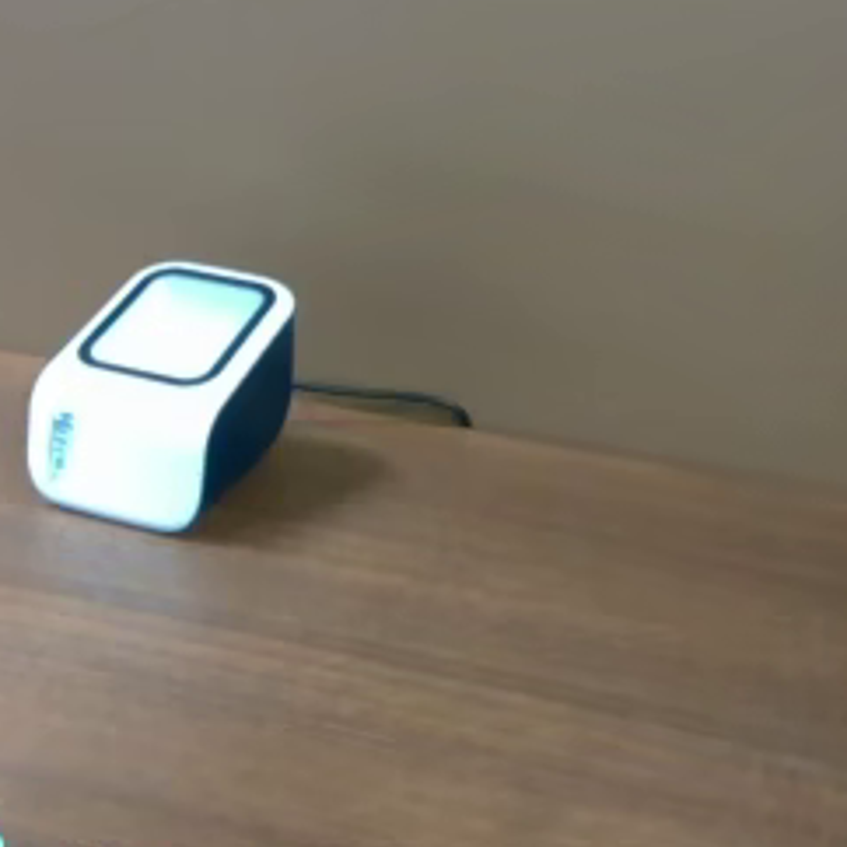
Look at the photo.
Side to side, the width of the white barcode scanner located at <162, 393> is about 11 centimeters.
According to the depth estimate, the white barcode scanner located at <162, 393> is 49 centimeters from the camera.
